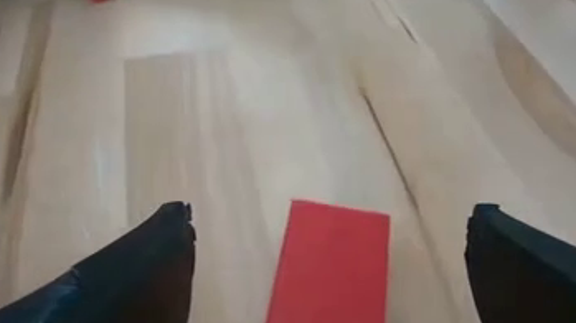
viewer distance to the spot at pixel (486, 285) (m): 0.097
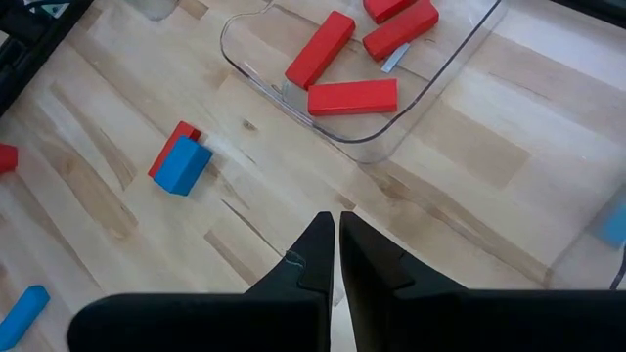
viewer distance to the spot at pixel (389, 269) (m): 0.067
